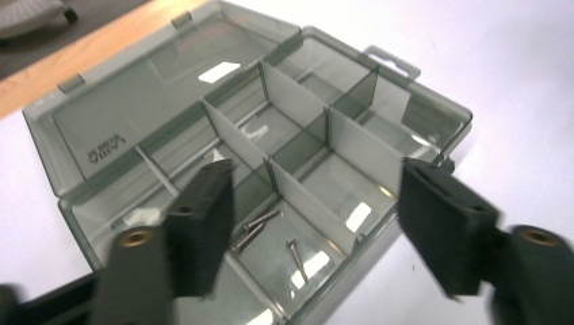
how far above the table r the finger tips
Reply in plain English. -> To bring its tips level with the table, the hand must descend 0.071 meters.
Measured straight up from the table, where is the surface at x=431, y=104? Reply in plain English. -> Measured up from the table, the surface at x=431, y=104 is at 0.034 meters.
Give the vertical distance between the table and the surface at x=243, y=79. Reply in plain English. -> Relative to the table, the height of the surface at x=243, y=79 is 0.034 meters.
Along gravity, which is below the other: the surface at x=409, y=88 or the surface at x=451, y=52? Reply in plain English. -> Of the surface at x=409, y=88 and the surface at x=451, y=52, the surface at x=451, y=52 is lower.
